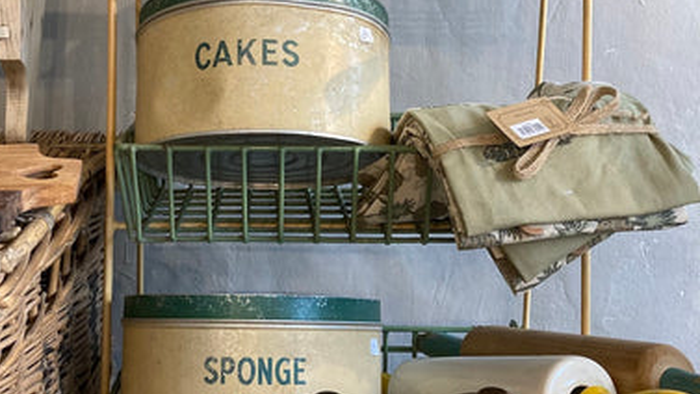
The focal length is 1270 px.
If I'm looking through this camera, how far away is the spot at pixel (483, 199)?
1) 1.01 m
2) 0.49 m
1
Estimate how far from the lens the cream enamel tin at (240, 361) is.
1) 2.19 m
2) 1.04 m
2
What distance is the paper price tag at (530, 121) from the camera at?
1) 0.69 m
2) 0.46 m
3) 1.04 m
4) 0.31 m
3
